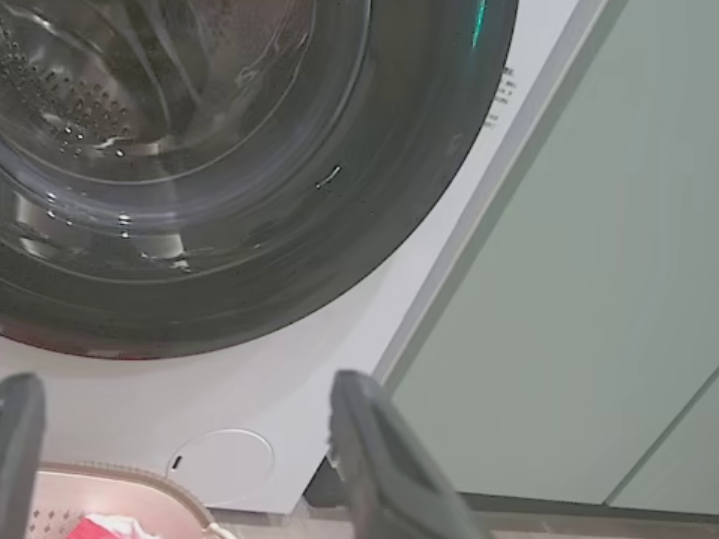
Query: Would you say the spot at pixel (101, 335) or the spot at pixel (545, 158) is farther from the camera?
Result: spot at pixel (545, 158)
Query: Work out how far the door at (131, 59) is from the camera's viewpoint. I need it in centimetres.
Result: 52.6
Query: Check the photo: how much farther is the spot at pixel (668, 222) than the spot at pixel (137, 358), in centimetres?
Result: 19.3
